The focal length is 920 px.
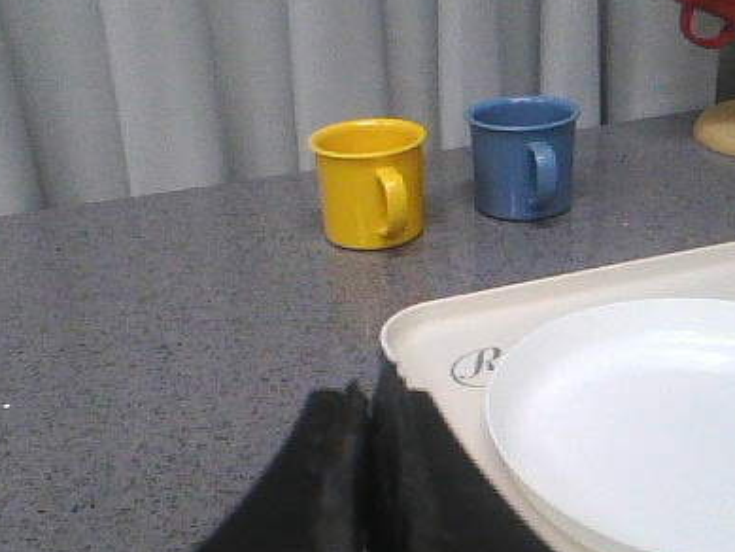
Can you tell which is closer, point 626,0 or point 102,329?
point 102,329

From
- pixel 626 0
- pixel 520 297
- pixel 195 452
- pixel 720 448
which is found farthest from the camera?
pixel 626 0

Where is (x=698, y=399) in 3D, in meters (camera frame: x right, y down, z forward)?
(0.149, 0.056, 0.422)

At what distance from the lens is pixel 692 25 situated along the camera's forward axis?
0.719m

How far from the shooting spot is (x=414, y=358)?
477 mm

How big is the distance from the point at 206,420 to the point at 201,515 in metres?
0.069

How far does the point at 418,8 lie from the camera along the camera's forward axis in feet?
2.469

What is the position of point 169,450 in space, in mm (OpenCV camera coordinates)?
(-89, 79, 422)

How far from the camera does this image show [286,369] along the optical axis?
48.0cm

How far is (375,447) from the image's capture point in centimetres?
11.5

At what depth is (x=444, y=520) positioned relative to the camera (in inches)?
3.36

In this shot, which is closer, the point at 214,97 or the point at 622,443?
the point at 622,443

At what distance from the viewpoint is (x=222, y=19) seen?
71.8cm

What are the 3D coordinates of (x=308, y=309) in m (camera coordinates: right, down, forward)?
(-0.034, 0.019, 0.541)

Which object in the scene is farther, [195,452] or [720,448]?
[195,452]

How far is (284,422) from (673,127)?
1.678ft

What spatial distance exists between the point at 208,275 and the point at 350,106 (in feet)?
0.767

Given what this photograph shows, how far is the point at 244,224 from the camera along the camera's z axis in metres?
0.672

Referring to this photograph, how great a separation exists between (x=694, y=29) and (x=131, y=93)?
0.466m

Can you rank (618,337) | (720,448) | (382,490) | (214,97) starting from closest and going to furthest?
(382,490) < (720,448) < (618,337) < (214,97)

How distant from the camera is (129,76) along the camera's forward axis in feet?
2.300

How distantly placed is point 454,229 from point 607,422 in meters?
0.246

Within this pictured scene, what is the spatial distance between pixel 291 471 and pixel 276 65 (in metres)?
0.677
